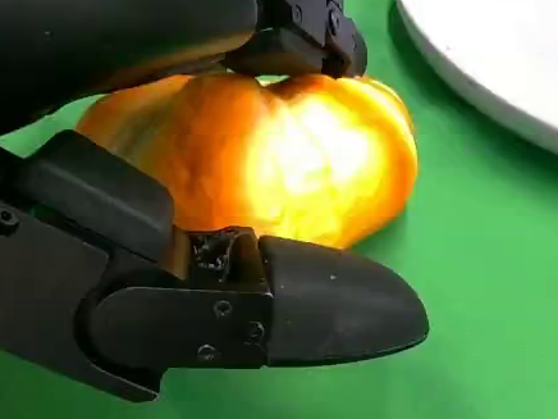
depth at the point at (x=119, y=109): 13.3 centimetres.
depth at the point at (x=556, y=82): 21.6 centimetres.
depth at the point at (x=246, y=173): 12.3 centimetres.
